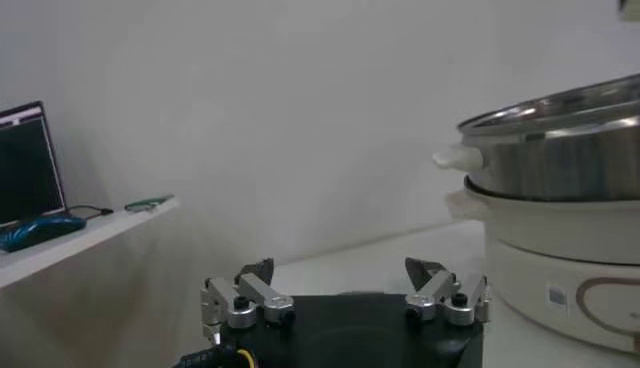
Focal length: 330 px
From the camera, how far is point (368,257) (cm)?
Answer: About 63.7 centimeters
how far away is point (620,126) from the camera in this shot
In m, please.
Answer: About 0.236 meters
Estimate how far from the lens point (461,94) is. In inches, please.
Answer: About 25.3 inches
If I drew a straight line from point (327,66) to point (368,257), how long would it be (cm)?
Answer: About 38.3 centimeters
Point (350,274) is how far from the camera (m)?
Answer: About 0.590 meters
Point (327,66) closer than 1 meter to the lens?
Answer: Yes
